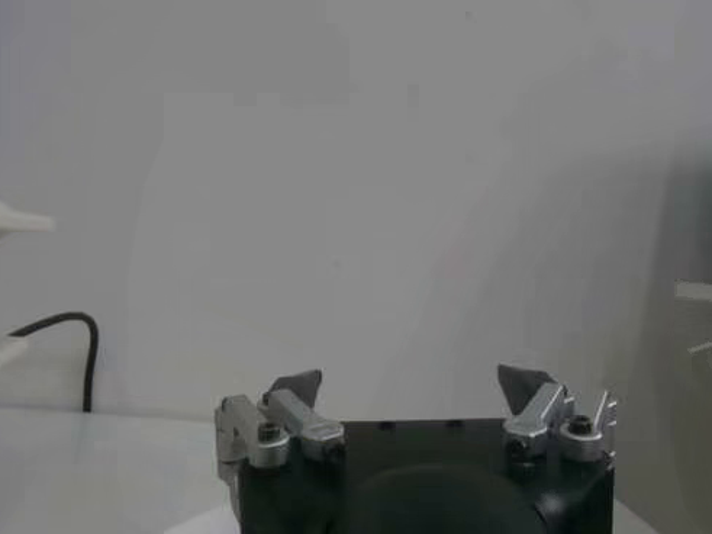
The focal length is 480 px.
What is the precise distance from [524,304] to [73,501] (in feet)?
1.625

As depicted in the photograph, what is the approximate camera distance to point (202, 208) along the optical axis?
1.692ft

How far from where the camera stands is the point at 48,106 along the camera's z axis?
488 millimetres

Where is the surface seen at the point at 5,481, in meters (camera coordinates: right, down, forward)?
(-0.243, 0.149, 0.350)

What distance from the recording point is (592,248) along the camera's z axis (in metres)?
0.614

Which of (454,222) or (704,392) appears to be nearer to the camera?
(454,222)

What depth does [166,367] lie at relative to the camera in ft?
1.662

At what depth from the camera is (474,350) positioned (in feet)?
1.915

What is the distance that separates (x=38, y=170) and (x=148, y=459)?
297 millimetres

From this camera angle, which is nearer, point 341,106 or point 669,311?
point 341,106

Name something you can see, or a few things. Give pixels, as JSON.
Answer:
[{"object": "black cable", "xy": [92, 356]}]

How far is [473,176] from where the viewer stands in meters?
0.571

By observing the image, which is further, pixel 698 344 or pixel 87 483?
pixel 698 344

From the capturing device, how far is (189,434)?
0.464 m

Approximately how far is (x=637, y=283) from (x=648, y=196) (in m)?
0.123

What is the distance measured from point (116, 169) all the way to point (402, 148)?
0.299m

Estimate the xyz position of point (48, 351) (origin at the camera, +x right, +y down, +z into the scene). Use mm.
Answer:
(-294, 82, 482)

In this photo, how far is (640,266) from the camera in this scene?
2.075 ft
